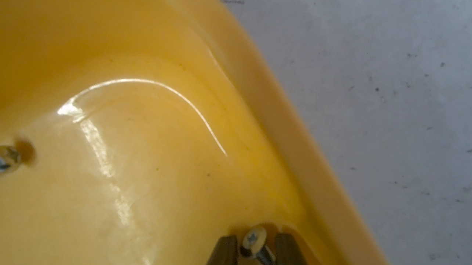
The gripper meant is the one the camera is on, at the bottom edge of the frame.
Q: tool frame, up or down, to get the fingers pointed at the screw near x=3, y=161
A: Up.
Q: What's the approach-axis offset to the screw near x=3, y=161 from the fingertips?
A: 8 mm.
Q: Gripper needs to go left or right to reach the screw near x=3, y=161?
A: Left.
